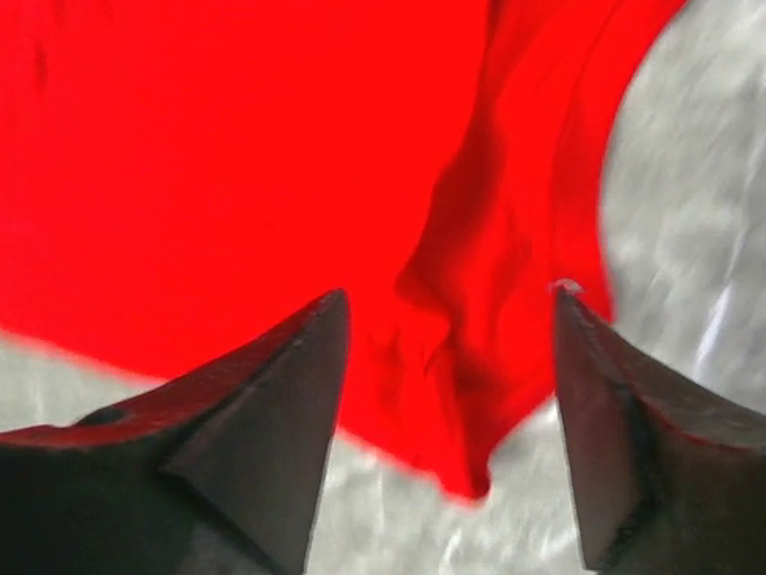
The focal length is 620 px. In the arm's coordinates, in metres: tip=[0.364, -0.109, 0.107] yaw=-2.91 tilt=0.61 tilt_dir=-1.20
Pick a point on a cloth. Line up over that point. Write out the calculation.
Cloth: at (274, 83)
Going straight down, the gripper lands at: (481, 212)
Error right in the picture ≈ -0.078 m
Error up in the picture ≈ 0.049 m
Picture right, in the arm's axes = (cos(yaw), sin(yaw)) = (cos(-2.91), sin(-2.91)) = (-0.973, -0.230)
Picture up, in the arm's axes = (-sin(yaw), cos(yaw)) = (0.230, -0.973)
Move = error right · picture right + error up · picture up = -0.078 · (-0.973, -0.230) + 0.049 · (0.230, -0.973) = (0.087, -0.030) m
New position = tip + move = (0.364, -0.109) + (0.087, -0.030) = (0.451, -0.139) m
Length of the move = √(0.087² + (-0.030)²) = 0.092 m
Lined up before moving (within 0.02 m)? 0.092 ≥ 0.02, so no
